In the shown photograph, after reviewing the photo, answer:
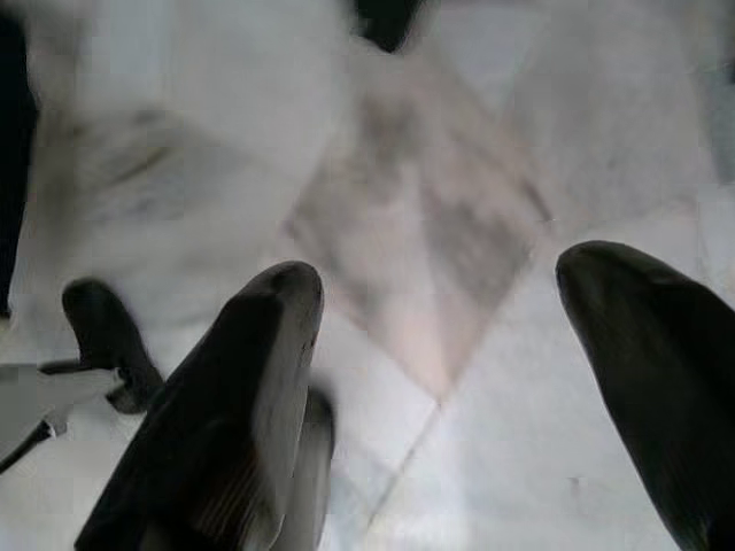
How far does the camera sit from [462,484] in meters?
0.63

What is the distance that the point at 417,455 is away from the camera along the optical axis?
2.054ft

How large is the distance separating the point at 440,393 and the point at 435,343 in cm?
6.7

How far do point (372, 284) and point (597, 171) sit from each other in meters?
0.33

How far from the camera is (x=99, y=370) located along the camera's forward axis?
54.2 cm

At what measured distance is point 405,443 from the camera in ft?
2.05

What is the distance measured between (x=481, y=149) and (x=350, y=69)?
199mm

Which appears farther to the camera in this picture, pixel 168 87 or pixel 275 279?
pixel 168 87

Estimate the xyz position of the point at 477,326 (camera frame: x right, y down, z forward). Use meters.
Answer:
(0.143, 0.074, 0.620)

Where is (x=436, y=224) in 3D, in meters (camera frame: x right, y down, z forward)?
(0.089, -0.061, 0.612)

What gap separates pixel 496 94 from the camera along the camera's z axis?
1.986 ft

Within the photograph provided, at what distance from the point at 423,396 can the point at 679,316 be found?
57.8cm

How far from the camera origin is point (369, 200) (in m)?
0.61

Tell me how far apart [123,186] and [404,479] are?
537mm

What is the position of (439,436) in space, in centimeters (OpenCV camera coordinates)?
(9.4, 22.3, 62.5)

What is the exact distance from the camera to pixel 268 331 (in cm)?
6.8

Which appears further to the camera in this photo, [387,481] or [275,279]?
[387,481]

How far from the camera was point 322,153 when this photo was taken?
1.985 ft

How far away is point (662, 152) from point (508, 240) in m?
0.24

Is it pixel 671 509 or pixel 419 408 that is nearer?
pixel 671 509

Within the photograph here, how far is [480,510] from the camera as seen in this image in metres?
0.63
